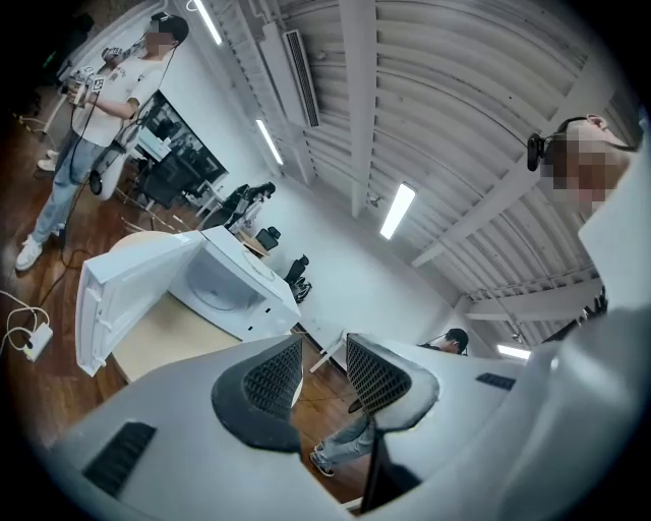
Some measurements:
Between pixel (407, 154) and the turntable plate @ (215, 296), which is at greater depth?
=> Pixel (407, 154).
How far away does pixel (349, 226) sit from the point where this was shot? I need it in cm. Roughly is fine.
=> 356 centimetres.
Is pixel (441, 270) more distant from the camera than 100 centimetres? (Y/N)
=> Y.
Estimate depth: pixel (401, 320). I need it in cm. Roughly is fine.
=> 290 centimetres.
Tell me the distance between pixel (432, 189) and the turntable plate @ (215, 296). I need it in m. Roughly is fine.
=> 2.54 metres.
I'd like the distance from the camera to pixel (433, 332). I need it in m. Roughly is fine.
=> 2.73 metres.
